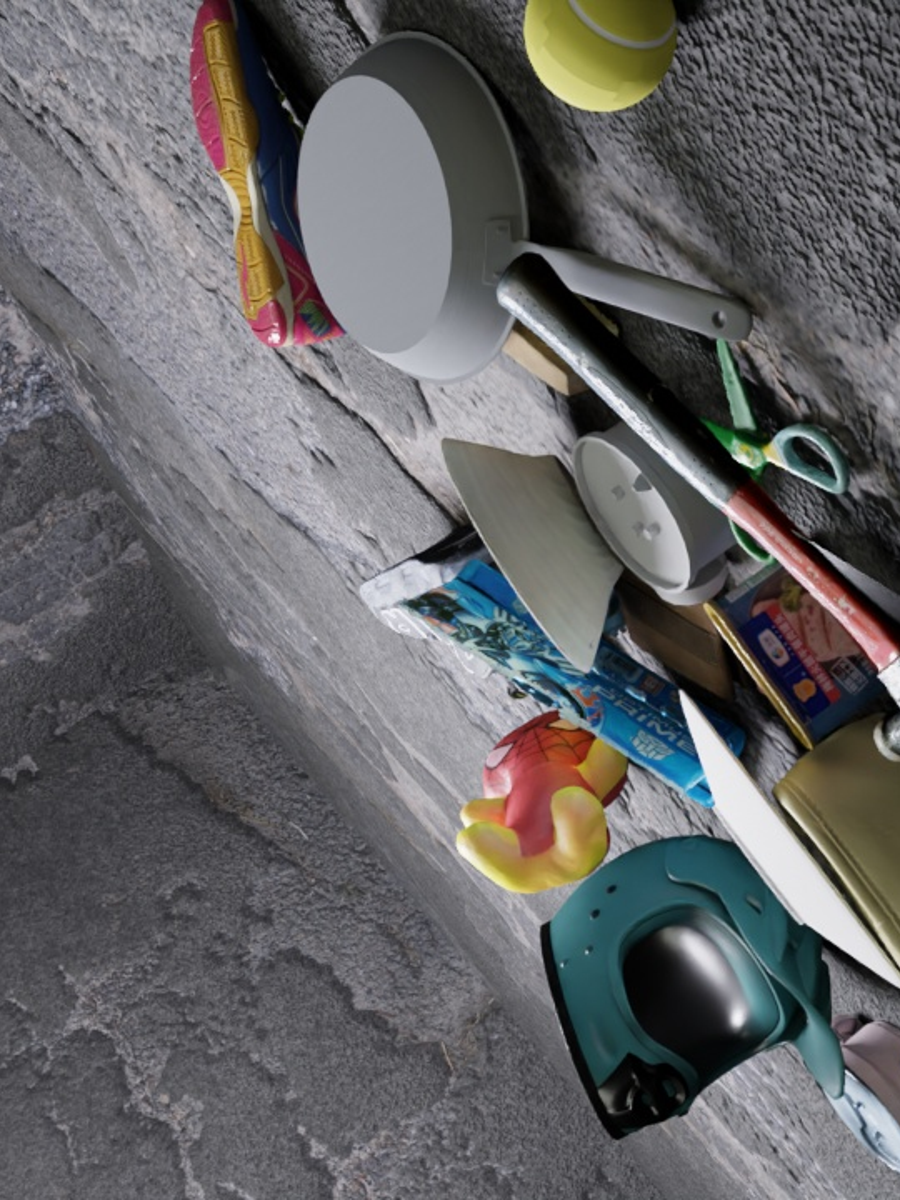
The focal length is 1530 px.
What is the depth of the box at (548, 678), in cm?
109.5
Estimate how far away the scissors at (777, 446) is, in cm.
79.4
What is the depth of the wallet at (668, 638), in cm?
102.7
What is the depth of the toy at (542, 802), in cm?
127.9
